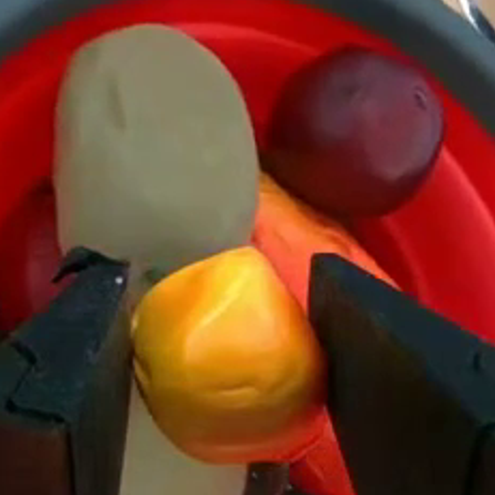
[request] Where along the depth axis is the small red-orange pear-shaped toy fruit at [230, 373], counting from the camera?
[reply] approx. 8.6 cm
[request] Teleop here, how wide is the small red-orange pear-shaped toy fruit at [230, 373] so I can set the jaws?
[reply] approx. 2.4 cm
